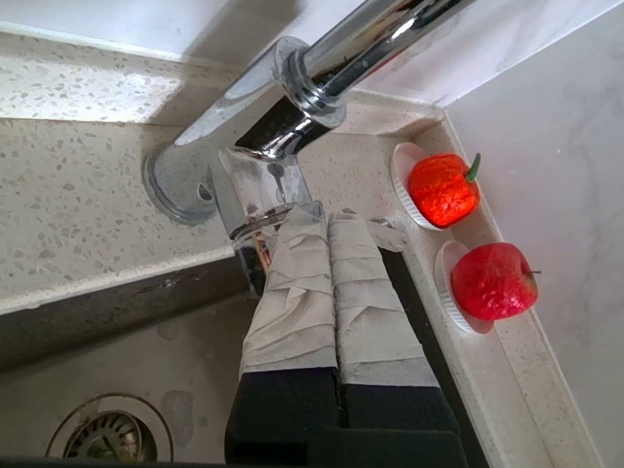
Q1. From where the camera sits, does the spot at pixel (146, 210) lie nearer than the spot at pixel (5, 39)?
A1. no

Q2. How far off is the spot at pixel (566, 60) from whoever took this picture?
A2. approximately 0.462 m

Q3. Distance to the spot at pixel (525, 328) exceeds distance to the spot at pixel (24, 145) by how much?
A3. approximately 0.311 m

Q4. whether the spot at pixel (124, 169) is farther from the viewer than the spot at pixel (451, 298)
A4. no

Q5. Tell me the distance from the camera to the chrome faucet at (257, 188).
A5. approximately 0.216 m

